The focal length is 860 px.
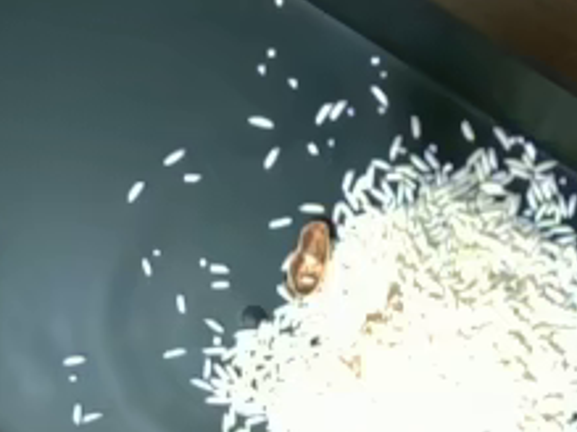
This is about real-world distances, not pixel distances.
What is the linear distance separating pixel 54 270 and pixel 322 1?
4.19 inches

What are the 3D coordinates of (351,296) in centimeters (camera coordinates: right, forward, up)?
(1.8, 24.2, -2.3)

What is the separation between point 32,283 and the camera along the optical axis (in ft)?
0.822

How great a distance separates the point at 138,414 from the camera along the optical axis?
0.250 metres

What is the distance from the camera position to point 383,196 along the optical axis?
0.790 ft

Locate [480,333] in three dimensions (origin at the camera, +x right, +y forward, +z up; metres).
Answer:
(0.055, 0.239, -0.033)

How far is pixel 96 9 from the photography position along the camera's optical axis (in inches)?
9.65

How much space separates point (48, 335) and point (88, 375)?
0.64 inches

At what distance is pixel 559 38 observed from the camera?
23.8 cm

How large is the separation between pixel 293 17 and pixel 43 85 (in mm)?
72

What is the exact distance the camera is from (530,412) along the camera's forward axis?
24.0 centimetres

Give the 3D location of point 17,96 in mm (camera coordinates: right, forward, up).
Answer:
(-75, 248, 33)

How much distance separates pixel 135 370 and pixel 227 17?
0.103 metres

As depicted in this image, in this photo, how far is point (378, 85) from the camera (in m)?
0.240

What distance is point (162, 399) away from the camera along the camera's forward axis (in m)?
0.249

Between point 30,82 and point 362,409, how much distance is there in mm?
131

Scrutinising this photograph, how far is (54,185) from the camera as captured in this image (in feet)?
0.815
